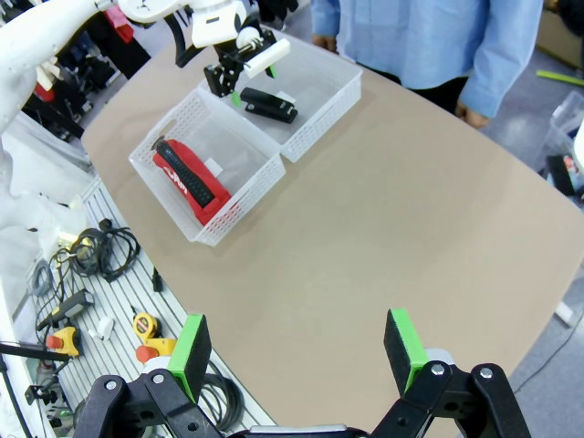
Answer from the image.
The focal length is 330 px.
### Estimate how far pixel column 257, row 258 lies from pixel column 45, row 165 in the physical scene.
188.3 centimetres.

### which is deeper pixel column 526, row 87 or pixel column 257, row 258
Pixel column 526, row 87.

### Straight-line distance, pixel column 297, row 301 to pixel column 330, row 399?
16.3 centimetres.

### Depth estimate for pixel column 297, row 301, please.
51.7 centimetres.

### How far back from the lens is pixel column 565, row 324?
104.3 centimetres.

